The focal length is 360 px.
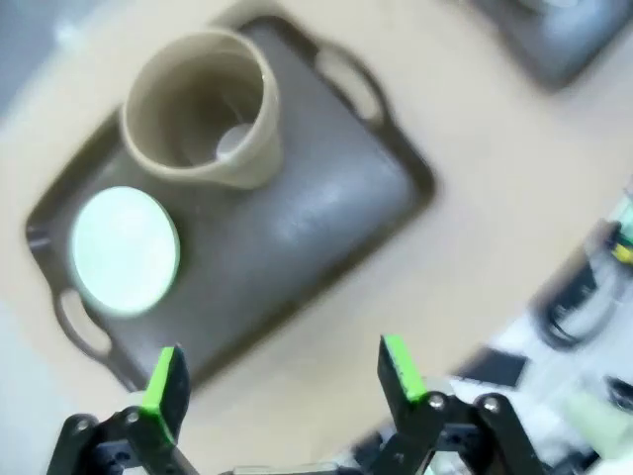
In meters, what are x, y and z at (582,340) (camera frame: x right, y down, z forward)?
(0.474, 0.167, 0.479)

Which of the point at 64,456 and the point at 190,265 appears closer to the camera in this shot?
the point at 64,456

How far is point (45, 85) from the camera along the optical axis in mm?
355

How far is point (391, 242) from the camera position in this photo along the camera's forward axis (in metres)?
0.344

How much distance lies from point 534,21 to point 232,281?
478 mm

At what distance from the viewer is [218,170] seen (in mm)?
184

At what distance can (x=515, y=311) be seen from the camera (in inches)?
13.50

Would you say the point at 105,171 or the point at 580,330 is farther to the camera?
the point at 580,330

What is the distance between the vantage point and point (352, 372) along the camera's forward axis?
35.1 centimetres

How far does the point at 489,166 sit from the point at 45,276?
52.3 centimetres

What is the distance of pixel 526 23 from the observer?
1.062 feet

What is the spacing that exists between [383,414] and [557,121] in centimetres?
38.9

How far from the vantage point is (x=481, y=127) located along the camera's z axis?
13.23 inches

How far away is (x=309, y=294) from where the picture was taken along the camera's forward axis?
34.3 cm

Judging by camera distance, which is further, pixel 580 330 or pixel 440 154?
pixel 580 330

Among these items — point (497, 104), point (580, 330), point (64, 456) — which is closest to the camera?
point (64, 456)

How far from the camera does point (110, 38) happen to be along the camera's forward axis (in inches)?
13.79

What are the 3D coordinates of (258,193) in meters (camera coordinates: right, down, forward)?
(-0.049, -0.050, 0.343)

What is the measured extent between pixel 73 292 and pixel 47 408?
0.194 m

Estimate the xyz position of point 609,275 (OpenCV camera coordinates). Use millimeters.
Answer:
(534, 55, 475)

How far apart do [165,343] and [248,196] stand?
0.588ft

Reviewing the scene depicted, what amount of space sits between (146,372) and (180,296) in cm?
10.2

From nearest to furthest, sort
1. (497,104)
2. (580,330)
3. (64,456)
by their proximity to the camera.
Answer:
1. (64,456)
2. (497,104)
3. (580,330)
